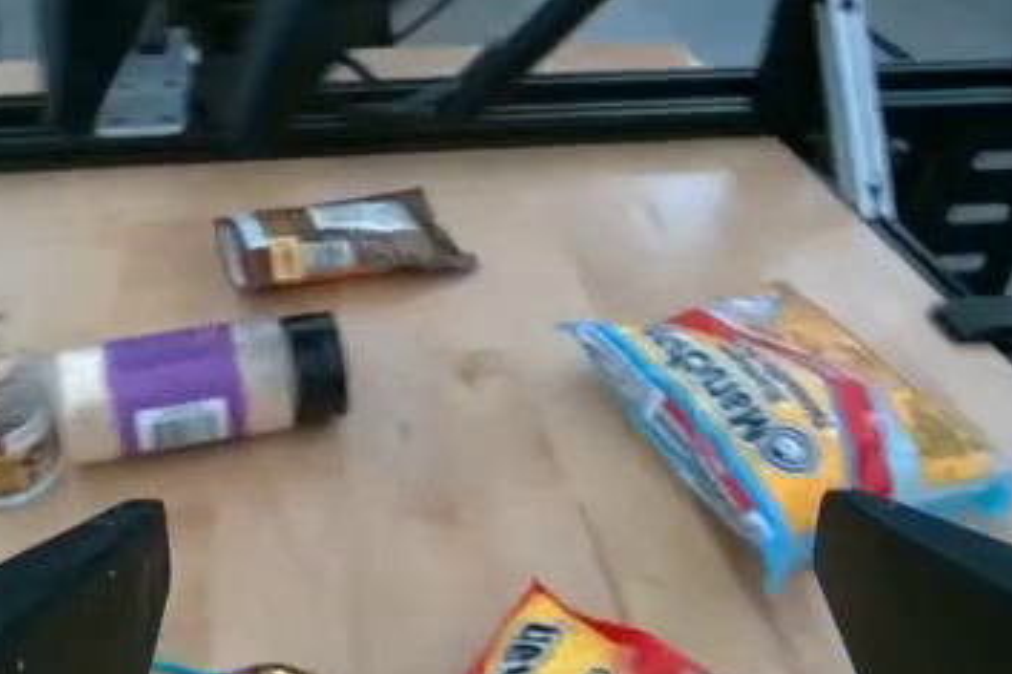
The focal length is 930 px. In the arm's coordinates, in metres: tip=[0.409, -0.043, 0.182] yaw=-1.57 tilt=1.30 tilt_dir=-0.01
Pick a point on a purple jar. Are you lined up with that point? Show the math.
Purple jar: pixel (187, 382)
Spot straight below the gripper: below the image
Error right in the image: about -0.089 m
Error up in the image: about 0.207 m
Image right, in the arm's axes = (cos(yaw), sin(yaw)) = (cos(-1.57), sin(-1.57)) = (0.001, -1.000)
Image up, in the arm's axes = (-sin(yaw), cos(yaw)) = (1.000, 0.001)
Move = error right * image right + error up * image up = -0.089 * (0.001, -1.000) + 0.207 * (1.000, 0.001) = (0.207, 0.089) m
Target = tip + move = (0.409, -0.043) + (0.207, 0.089) = (0.616, 0.046) m
Length of the move = sqrt(0.207^2 + 0.089^2) = 0.225 m
Lined up (within 0.02 m)? 0.225 >= 0.02, so no
